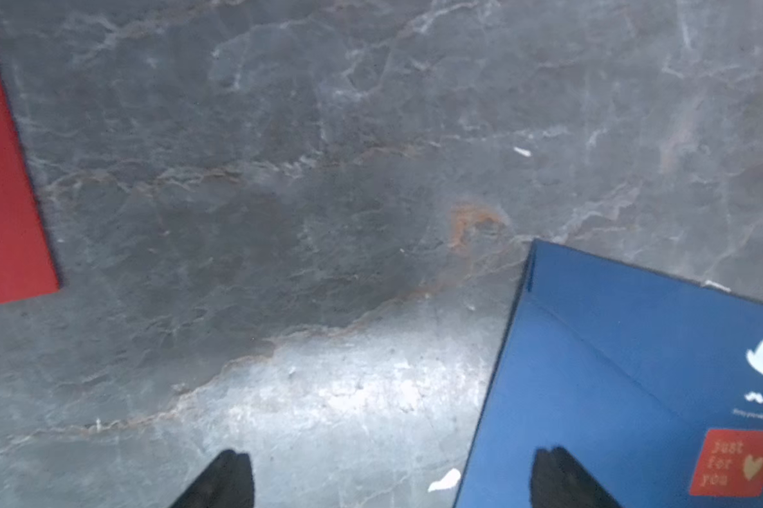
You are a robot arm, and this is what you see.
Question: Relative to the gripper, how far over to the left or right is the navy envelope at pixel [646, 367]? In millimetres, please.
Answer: right 93 mm

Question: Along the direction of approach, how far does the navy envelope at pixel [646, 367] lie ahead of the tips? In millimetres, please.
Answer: approx. 55 mm

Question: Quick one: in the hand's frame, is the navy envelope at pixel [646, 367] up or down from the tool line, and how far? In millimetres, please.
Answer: down 26 mm

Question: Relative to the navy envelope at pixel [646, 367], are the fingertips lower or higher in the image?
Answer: lower

